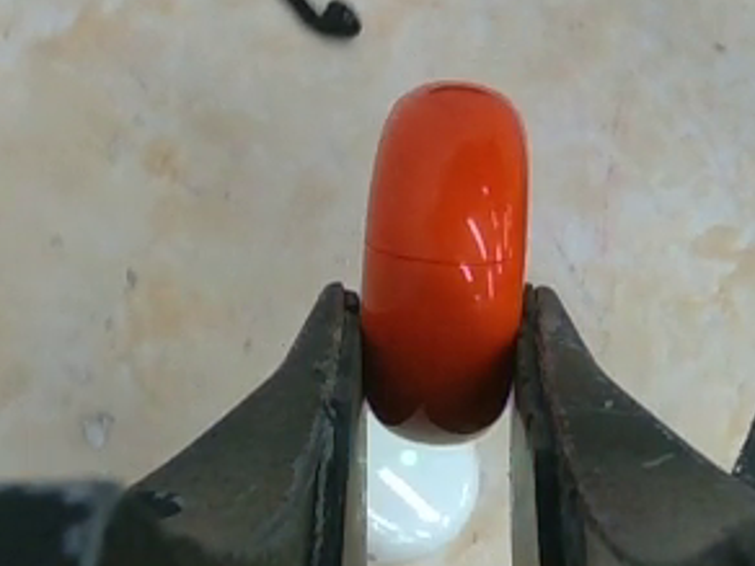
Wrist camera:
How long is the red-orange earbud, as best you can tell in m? I'd say 0.046 meters.
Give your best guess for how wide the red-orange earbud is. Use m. Around 0.019 meters, I'd say.
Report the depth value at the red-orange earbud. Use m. It's about 0.117 meters away.
